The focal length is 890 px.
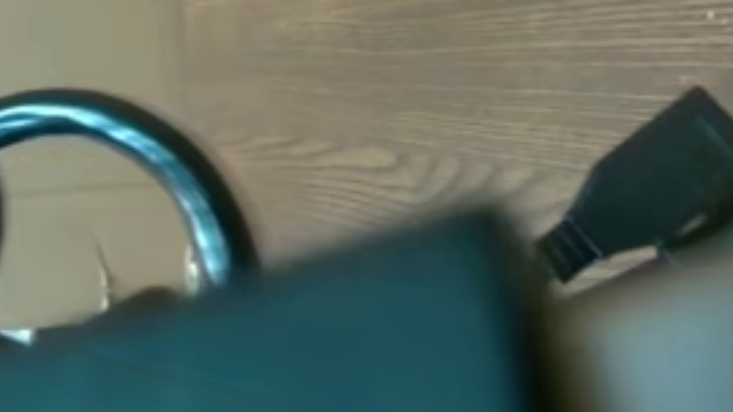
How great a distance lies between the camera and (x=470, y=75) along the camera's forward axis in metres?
0.494

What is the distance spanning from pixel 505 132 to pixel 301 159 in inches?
10.20

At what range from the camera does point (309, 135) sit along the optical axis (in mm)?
682

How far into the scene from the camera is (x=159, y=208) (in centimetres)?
96.2

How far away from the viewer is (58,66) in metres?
0.880

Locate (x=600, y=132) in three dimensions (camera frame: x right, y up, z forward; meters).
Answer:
(0.103, 0.034, 0.415)

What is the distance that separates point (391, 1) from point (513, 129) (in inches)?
5.53

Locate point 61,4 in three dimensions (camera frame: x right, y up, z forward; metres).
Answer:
(-0.315, 0.209, 0.871)

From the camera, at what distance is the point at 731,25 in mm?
350

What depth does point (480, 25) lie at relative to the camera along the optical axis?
483 mm

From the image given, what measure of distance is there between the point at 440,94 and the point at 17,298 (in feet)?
1.918

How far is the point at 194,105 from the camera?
0.921 m

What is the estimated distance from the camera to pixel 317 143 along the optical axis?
674 mm

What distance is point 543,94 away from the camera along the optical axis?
0.445 meters

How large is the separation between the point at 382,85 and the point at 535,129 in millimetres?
149

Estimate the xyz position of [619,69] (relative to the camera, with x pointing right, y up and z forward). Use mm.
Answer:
(108, 60, 402)

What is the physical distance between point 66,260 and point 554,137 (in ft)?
2.097
